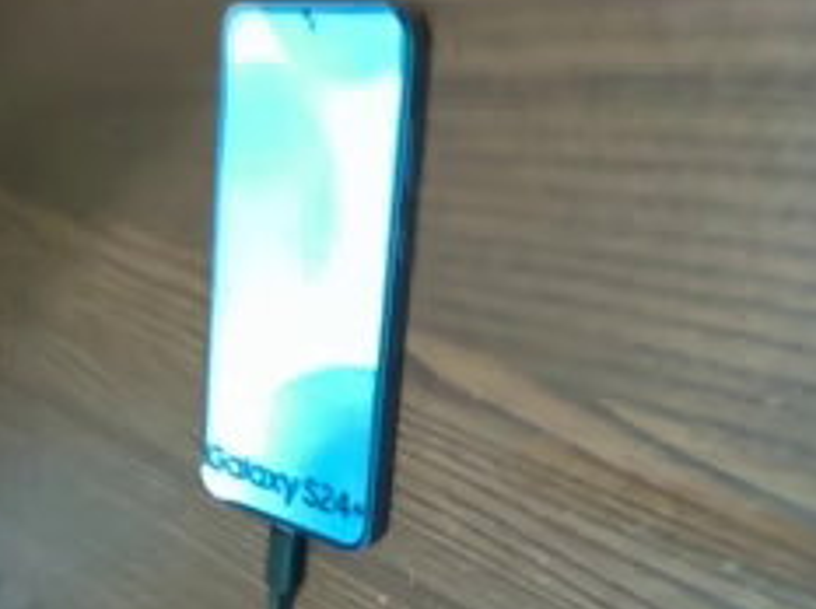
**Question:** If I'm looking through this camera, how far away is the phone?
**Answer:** 328 millimeters

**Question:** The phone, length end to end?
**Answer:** 159 millimeters

